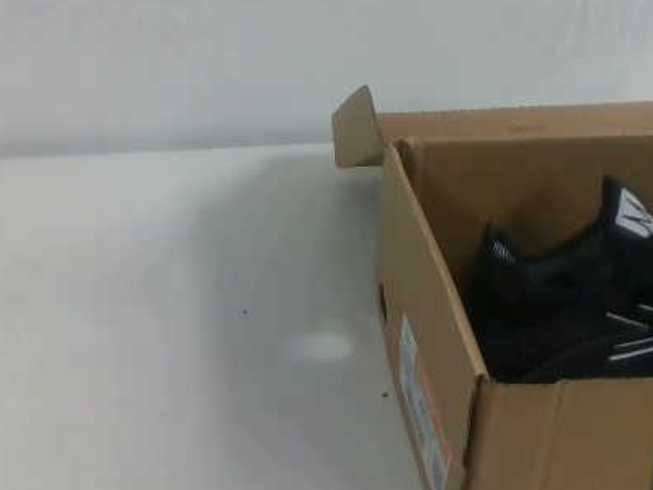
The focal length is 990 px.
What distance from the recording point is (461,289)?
642 millimetres

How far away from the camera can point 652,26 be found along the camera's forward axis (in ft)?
2.814

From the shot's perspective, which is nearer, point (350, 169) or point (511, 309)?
point (511, 309)

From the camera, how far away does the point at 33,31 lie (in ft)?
2.486

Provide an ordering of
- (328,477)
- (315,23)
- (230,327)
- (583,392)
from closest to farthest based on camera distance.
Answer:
(583,392), (328,477), (230,327), (315,23)

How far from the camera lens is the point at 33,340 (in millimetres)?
627

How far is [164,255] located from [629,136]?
326 mm

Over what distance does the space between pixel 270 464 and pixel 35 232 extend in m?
0.285

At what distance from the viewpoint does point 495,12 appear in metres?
0.820

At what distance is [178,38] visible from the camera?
0.783m

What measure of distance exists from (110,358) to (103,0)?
289 millimetres

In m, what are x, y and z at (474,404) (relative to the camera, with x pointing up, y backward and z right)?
(-0.069, -0.428, 0.064)

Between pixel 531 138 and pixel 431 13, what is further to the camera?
pixel 431 13

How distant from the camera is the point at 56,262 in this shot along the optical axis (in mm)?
696

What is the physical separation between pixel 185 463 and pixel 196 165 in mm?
324

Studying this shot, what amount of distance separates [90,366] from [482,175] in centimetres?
26.5

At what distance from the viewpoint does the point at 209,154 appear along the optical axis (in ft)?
2.712

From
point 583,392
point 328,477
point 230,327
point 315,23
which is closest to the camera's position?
point 583,392

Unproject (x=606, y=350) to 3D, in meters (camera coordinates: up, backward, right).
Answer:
(-0.057, -0.532, 0.152)

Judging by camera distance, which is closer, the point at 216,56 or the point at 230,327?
the point at 230,327

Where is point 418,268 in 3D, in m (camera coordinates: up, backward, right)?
(-0.013, -0.522, 0.049)

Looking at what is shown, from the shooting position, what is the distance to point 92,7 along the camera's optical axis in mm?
755

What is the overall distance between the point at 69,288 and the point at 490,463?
0.344 m
